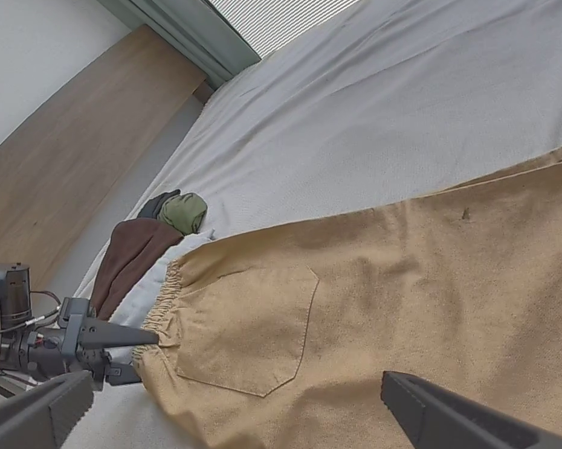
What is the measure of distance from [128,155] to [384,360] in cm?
110.9

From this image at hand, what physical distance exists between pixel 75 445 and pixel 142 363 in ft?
0.825

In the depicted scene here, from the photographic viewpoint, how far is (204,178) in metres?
0.690

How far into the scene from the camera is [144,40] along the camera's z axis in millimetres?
1166

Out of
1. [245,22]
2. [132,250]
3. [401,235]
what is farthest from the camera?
[245,22]

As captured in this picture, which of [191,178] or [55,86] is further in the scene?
[55,86]

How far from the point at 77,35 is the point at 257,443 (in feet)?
4.887

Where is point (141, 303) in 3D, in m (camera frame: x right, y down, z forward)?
(-0.213, 0.125, 0.447)

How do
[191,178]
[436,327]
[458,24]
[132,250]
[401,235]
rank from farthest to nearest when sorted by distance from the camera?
[191,178], [132,250], [458,24], [401,235], [436,327]

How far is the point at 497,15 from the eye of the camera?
35.5cm

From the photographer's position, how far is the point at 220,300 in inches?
12.22

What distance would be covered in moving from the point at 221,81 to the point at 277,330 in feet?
4.492

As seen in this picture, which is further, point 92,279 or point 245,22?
point 245,22

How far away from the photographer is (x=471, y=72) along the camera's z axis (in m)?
0.328

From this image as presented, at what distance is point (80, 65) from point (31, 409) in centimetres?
138.4

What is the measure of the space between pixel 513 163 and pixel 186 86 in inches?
52.64

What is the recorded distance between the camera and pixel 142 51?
1.151m

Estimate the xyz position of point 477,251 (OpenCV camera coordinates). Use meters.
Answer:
(0.138, 0.019, 0.204)

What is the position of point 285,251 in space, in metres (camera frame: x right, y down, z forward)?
(0.005, 0.027, 0.315)

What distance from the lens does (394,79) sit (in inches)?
16.90

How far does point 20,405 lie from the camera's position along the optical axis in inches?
2.07

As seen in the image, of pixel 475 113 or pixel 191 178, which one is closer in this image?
pixel 475 113

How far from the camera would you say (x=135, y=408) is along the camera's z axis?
1.101 feet
